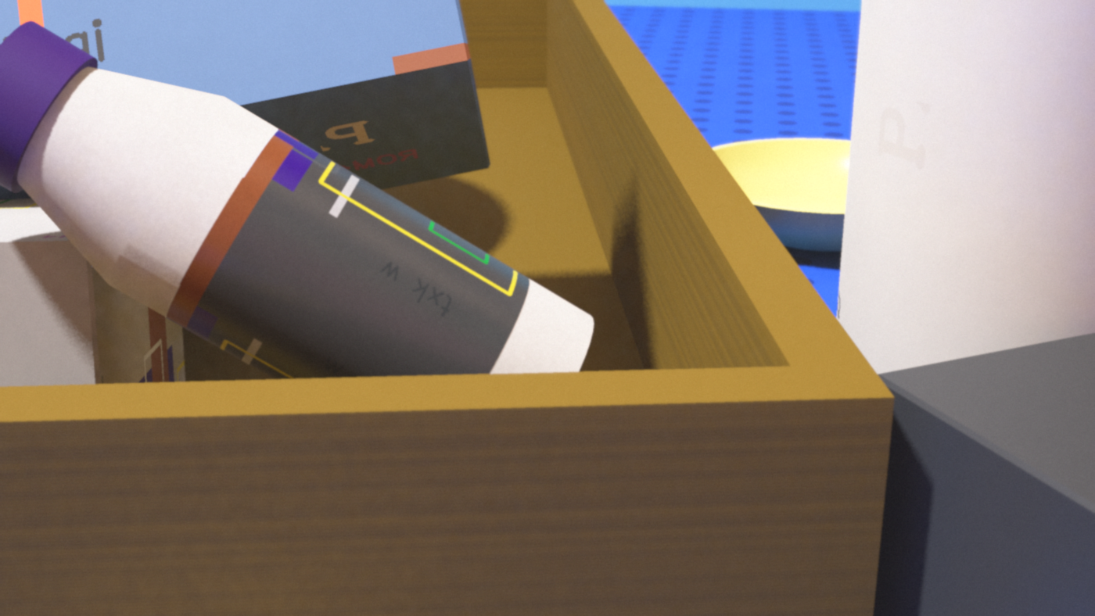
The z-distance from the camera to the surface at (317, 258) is 10.2in.
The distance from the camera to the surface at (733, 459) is 9.0in.
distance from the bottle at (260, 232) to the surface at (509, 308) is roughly 1.9in
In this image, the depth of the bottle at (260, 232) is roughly 10.1in.
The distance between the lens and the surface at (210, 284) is 10.1in.
